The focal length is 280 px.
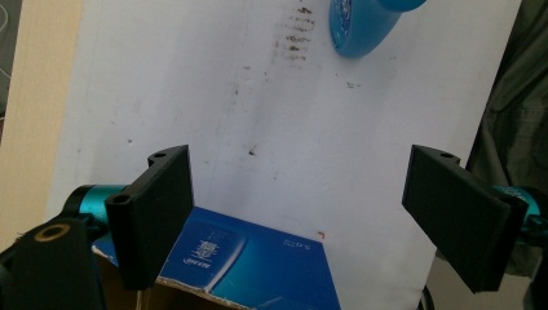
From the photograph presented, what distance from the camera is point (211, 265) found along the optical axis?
0.243m

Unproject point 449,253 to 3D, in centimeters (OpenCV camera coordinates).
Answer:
(5.2, 3.0, 8.3)

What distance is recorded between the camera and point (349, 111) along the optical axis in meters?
0.341

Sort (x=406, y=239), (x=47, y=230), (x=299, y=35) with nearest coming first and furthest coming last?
(x=47, y=230) → (x=299, y=35) → (x=406, y=239)

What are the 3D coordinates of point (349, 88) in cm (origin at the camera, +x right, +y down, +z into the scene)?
(9.1, -8.0, 33.8)

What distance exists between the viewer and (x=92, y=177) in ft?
1.180

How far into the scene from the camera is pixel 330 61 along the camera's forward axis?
13.20 inches

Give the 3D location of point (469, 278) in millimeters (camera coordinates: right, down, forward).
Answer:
(53, 33, 75)

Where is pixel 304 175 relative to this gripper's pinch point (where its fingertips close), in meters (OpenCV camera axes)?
(0.028, 0.017, 0.236)

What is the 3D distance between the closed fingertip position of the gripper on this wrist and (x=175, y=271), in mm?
162

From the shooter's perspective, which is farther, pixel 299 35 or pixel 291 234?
pixel 291 234

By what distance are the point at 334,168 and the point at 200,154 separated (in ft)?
0.547

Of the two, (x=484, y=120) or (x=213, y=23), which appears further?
(x=484, y=120)

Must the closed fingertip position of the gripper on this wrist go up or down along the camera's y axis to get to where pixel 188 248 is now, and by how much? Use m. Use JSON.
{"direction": "down", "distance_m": 0.079}

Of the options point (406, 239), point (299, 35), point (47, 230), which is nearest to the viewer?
point (47, 230)

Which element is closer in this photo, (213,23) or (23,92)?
(213,23)

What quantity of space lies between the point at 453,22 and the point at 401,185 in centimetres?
20.2

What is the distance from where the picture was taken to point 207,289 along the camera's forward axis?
0.690 ft

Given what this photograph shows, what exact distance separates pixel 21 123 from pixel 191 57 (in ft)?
0.824

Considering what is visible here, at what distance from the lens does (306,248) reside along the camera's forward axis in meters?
0.326

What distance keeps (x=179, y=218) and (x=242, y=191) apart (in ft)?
0.858

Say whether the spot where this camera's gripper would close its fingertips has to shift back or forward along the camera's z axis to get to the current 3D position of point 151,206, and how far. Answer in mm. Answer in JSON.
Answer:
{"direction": "back", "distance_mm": 36}

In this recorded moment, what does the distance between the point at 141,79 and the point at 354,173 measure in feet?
0.946

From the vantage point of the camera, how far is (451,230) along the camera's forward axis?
8.2 cm

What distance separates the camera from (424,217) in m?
0.096

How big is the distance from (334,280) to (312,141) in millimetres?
184

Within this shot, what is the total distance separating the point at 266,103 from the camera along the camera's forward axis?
1.124 feet
